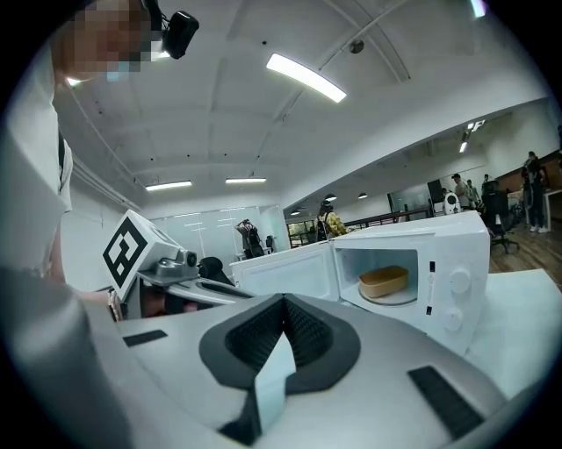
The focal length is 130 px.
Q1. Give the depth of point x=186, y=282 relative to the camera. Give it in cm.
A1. About 12 cm

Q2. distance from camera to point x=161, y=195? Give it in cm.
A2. About 350 cm

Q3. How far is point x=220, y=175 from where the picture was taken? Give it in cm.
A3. About 442 cm

